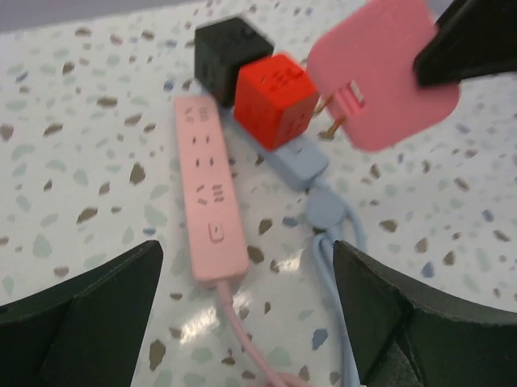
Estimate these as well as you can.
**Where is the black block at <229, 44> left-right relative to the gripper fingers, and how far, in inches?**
left: 0.9 inches

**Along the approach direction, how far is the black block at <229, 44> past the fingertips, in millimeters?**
226 millimeters

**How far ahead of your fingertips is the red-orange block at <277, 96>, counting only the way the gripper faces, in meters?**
0.165 meters

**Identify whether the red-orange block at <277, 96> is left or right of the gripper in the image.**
right

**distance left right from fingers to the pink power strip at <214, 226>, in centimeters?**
left: 3.1 centimeters

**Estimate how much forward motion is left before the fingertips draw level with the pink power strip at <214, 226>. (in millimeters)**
71 millimeters

